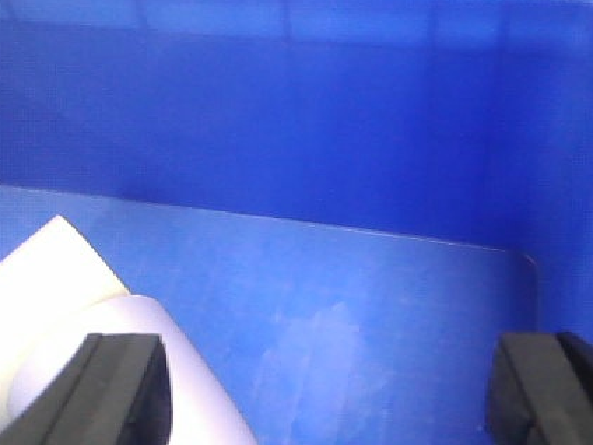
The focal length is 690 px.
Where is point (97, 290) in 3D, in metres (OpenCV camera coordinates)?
(-0.088, 0.030, 0.311)

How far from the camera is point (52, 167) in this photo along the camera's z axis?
1.390ft

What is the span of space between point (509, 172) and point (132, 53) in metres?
0.19

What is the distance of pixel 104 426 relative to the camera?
0.10 metres

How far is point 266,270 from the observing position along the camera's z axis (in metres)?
0.39

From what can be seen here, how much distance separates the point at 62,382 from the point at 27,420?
0.01 m

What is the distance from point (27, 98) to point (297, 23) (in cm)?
16.9

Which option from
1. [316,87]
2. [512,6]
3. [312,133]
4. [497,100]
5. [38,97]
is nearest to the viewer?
[512,6]

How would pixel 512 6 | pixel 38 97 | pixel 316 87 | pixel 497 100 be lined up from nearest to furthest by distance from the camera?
pixel 512 6
pixel 497 100
pixel 316 87
pixel 38 97

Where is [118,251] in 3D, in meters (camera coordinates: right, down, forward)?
(-0.104, 0.016, 0.409)

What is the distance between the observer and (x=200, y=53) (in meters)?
0.33

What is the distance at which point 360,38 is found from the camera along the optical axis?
298mm

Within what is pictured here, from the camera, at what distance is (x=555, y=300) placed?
1.022ft

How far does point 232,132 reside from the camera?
362 millimetres

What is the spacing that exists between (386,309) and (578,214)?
0.12 meters

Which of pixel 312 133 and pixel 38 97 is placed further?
pixel 38 97

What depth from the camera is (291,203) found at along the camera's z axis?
1.296 ft

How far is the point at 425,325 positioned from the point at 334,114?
0.12 m

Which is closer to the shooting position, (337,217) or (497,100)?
(497,100)

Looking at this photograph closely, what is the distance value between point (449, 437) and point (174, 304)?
0.525 feet

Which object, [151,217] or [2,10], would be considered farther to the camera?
[151,217]

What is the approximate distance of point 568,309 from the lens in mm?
280

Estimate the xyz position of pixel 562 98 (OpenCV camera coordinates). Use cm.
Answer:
(11.3, -5.3, 28.9)
